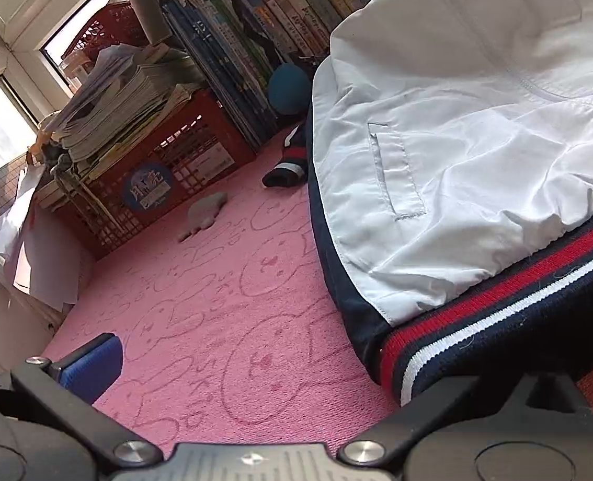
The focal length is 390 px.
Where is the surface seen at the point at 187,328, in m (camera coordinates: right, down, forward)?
(-0.081, 0.067, 0.283)

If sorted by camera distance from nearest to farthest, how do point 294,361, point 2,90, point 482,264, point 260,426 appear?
point 482,264 → point 260,426 → point 294,361 → point 2,90

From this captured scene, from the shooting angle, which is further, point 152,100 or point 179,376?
point 152,100

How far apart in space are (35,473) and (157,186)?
2.020ft

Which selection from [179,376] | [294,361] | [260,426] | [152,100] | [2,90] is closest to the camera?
[260,426]

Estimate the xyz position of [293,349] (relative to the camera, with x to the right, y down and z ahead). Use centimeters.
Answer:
(-0.1, 5.7, 20.1)

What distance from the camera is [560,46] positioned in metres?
0.246

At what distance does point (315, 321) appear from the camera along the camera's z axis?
210 mm

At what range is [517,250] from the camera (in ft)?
0.421

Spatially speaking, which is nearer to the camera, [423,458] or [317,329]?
[423,458]

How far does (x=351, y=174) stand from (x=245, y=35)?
0.429 metres

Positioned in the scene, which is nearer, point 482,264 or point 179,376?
point 482,264

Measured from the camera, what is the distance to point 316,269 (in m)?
0.251

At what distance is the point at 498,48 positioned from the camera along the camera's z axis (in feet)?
0.922

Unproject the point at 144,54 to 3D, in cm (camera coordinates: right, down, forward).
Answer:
(-22.6, -28.9, 51.9)

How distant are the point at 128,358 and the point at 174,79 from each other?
424mm

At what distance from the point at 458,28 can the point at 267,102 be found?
34.2cm

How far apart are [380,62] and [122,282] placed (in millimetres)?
411

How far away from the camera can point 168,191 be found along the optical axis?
621 mm

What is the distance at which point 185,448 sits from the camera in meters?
0.060

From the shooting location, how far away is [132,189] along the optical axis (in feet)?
2.027

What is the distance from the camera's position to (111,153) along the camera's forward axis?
0.509 m

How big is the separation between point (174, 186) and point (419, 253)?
0.537 m
